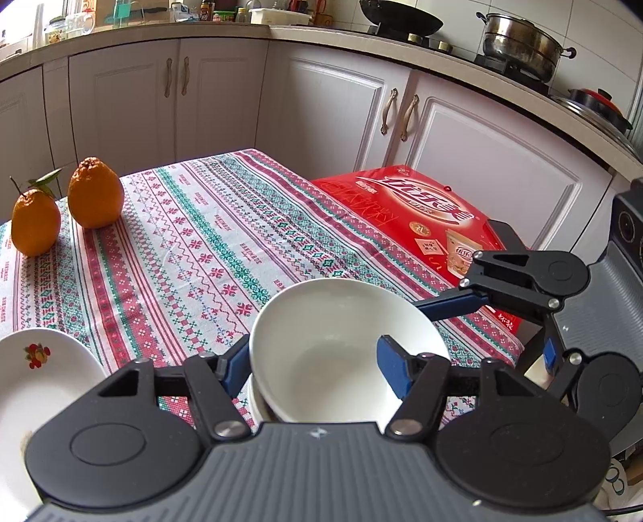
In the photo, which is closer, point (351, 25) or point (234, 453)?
point (234, 453)

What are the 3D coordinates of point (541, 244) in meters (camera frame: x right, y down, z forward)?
(0.561, -0.062, 0.601)

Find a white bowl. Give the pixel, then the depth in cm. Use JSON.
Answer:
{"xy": [342, 345], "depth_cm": 17.9}

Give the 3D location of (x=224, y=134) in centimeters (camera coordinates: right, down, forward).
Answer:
(-37.3, -53.5, 106.1)

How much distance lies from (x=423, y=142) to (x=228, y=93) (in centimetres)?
73.4

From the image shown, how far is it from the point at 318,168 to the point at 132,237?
0.81 m

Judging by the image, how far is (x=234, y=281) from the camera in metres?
0.30

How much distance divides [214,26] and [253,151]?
0.62 m

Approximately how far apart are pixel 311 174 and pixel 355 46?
0.50m

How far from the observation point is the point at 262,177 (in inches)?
18.63

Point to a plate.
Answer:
[36, 373]

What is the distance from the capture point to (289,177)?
0.48 m

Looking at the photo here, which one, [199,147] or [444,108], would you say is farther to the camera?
[199,147]

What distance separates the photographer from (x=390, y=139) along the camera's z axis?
0.77m

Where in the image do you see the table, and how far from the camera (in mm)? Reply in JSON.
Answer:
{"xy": [193, 249], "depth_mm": 320}

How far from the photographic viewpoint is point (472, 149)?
635 millimetres

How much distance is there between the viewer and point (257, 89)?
1.02 meters

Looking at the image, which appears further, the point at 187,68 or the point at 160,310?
the point at 187,68

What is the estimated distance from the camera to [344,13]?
106.0 cm

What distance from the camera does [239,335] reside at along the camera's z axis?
0.831 feet
